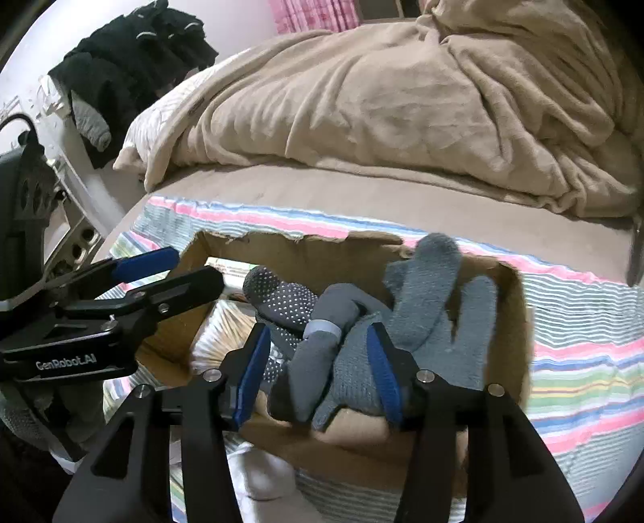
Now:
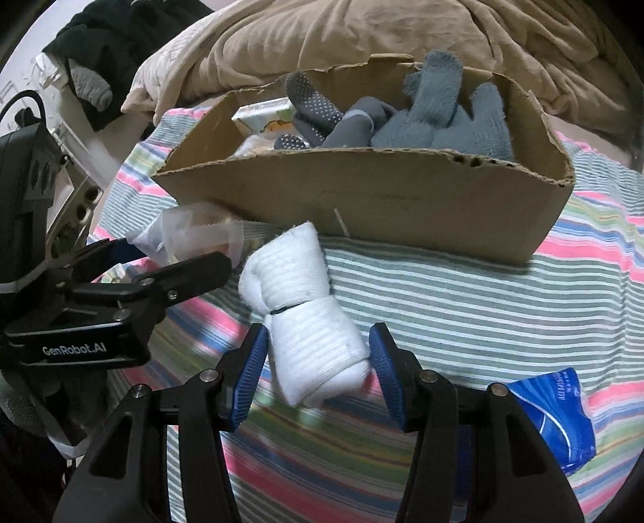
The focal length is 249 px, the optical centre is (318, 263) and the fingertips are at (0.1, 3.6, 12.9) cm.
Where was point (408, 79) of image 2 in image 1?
[391, 268]
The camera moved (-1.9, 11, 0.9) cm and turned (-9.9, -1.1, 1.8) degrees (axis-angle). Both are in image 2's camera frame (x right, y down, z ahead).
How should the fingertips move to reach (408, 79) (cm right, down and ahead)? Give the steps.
In image 1: (391, 268)
Lens distortion: too large to triangulate
Depth ≈ 13.6 cm
Right of the camera ≈ 6.6 cm
Down from the camera ≈ -13.6 cm
From the fingertips = (right, down, depth) - fingertips = (6.6, -13.6, 13.6) - (0.1, 3.6, 12.9) = (6.5, -17.2, 0.7) cm
Between the fingers? no
